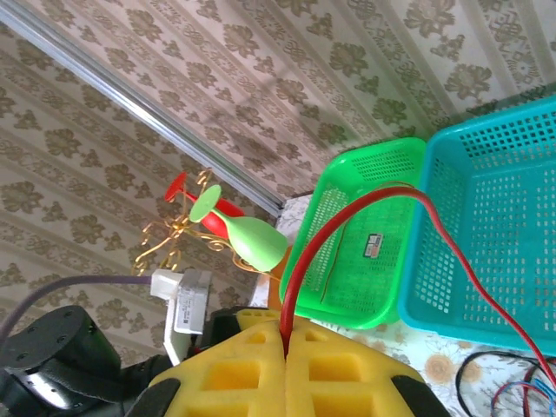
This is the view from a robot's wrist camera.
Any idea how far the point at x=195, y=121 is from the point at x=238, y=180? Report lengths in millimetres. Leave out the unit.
214
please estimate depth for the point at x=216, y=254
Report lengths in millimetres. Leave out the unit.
943
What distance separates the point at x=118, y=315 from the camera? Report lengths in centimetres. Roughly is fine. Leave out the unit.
76
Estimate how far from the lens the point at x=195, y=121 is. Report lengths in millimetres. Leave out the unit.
857
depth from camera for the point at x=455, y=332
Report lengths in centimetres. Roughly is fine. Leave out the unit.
41
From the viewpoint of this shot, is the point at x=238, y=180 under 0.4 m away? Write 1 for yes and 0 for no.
0
